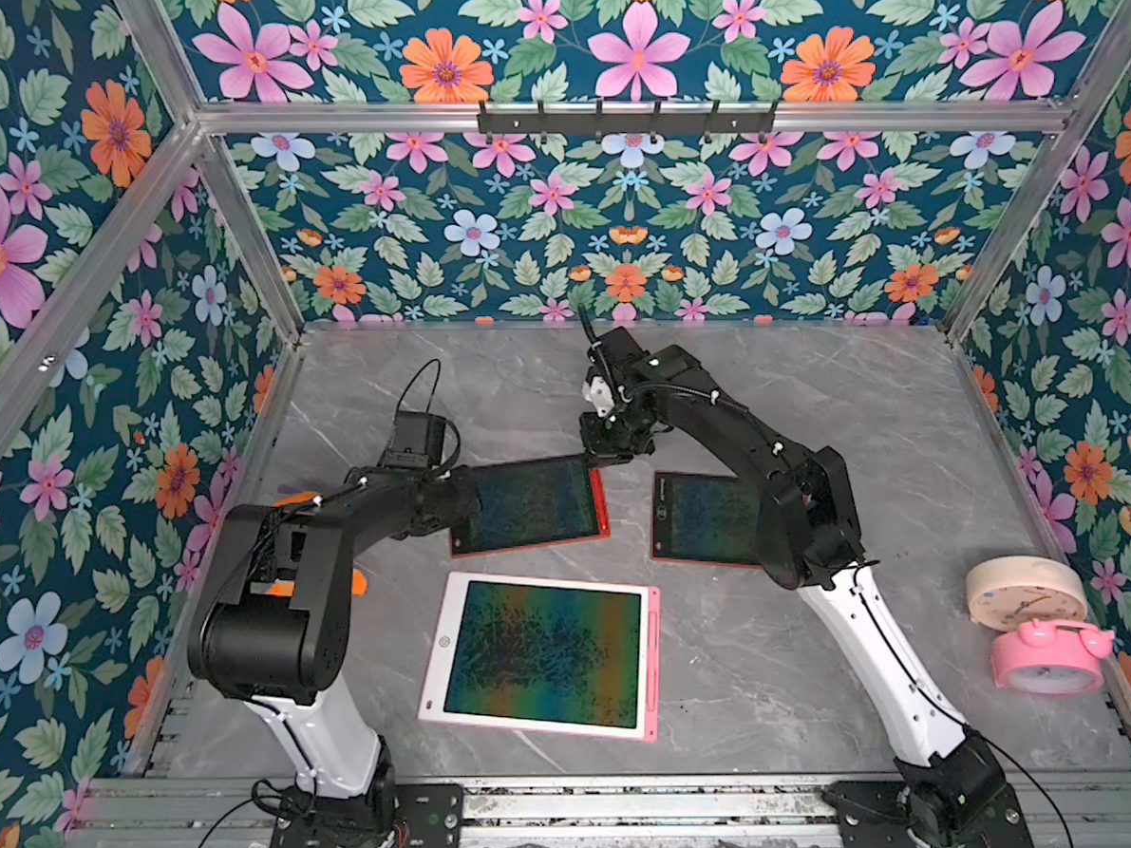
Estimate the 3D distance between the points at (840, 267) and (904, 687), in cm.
71.8
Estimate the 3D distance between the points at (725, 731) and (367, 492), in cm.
50.6
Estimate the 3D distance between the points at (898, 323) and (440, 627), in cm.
94.8
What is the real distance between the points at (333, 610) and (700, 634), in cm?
52.5
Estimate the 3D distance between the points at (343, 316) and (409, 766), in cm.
76.2
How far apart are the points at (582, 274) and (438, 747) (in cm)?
74.0
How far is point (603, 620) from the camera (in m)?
0.907
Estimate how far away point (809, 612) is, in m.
0.721
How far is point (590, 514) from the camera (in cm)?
99.2
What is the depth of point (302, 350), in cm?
122.5
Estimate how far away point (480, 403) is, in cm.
112.7
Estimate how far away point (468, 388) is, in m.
1.138
